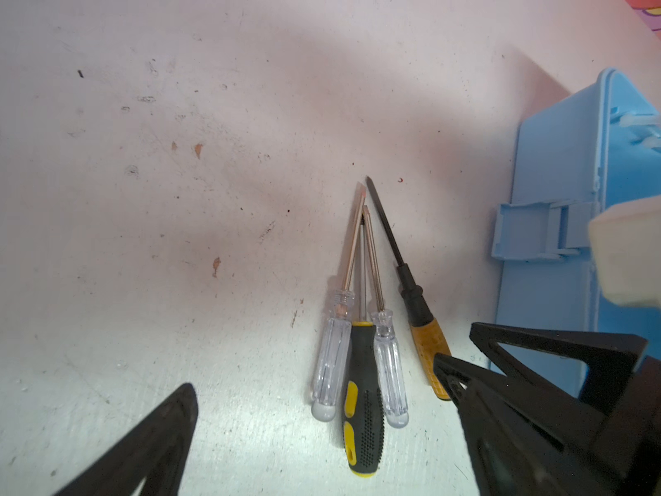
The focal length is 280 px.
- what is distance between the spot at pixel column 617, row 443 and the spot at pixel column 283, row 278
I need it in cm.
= 15.9
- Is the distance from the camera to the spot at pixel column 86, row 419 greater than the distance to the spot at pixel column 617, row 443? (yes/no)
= Yes
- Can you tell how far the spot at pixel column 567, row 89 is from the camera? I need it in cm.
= 32.8
